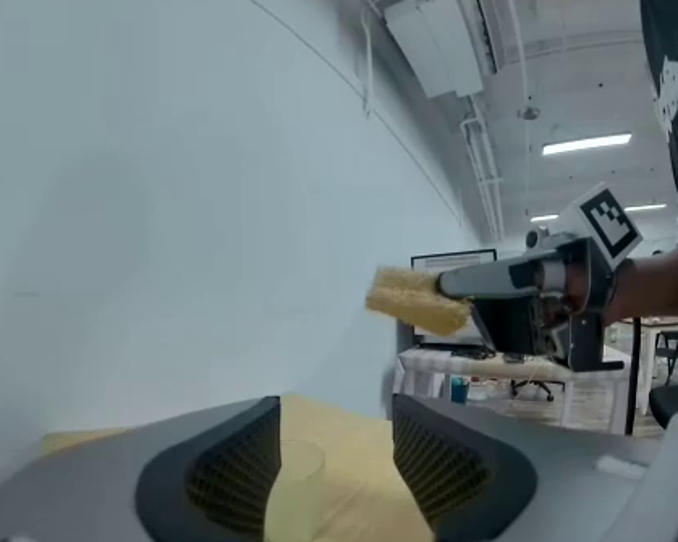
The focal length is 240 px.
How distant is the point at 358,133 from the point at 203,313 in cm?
109.8

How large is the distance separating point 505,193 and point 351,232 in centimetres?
496.6

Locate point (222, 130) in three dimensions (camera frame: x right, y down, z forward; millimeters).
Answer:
(-316, -386, 577)

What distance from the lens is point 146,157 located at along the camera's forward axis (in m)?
0.423

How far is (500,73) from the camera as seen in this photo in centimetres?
203.6

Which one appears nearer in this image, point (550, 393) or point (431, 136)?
point (550, 393)

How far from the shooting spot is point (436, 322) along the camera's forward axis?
0.192m

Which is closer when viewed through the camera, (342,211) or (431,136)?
(342,211)

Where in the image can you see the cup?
(292, 489)

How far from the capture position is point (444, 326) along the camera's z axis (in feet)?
0.624

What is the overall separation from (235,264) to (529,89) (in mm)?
3755

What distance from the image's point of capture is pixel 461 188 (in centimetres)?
360.6

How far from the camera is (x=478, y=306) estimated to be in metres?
0.214

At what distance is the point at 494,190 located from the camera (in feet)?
10.570

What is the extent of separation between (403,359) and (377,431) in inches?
24.69

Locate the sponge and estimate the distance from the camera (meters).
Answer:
(408, 296), 0.198 meters

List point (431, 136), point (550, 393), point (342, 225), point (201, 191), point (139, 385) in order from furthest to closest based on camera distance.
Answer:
point (431, 136) → point (550, 393) → point (342, 225) → point (201, 191) → point (139, 385)

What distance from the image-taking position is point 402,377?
1015mm

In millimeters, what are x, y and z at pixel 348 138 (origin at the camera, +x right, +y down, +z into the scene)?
(45, -624, 1065)
